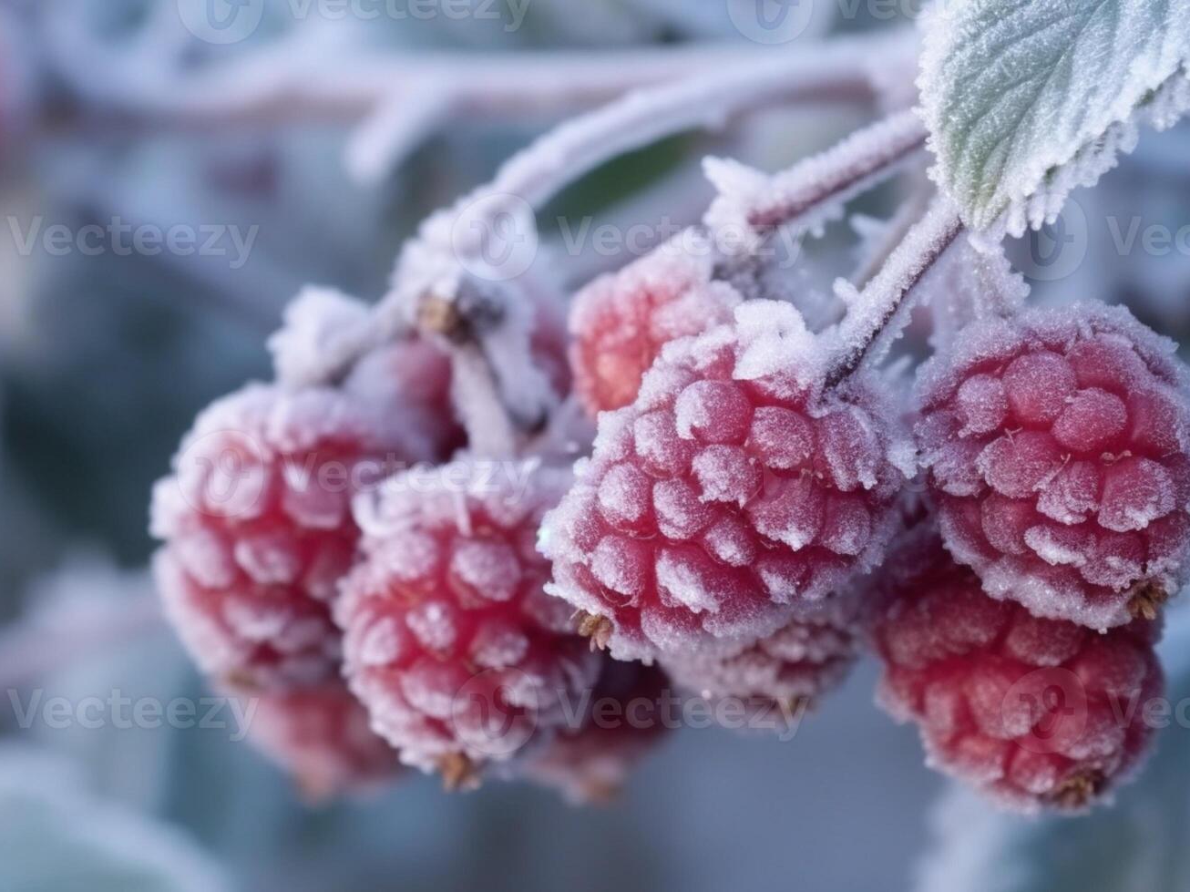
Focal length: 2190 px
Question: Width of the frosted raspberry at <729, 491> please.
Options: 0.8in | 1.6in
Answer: 0.8in

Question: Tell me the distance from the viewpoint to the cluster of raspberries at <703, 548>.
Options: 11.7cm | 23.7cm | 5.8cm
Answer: 11.7cm

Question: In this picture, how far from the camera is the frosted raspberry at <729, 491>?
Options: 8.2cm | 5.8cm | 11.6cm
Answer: 11.6cm

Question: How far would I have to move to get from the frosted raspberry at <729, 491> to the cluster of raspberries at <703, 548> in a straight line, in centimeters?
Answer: 0.3cm.

